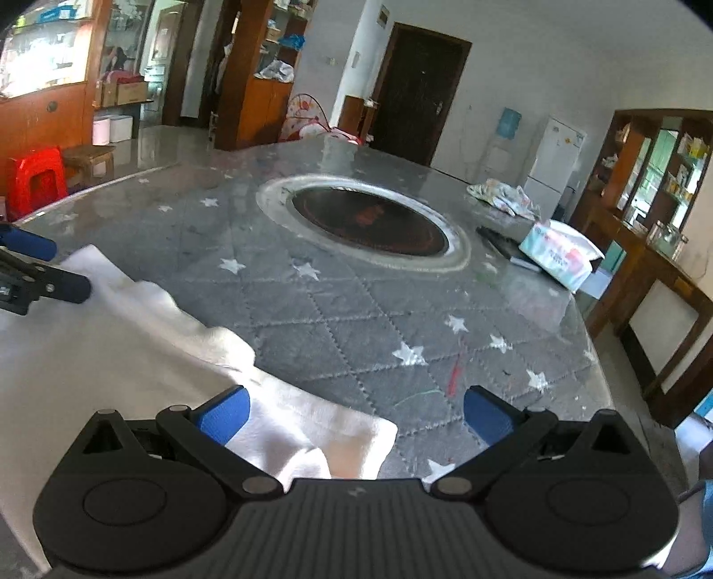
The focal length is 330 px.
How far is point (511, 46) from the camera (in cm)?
282.2
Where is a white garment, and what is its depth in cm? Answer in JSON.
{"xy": [124, 350], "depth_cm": 16.2}
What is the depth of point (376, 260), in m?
0.35
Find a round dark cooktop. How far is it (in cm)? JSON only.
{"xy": [372, 222], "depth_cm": 45.2}
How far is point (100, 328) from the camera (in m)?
0.17
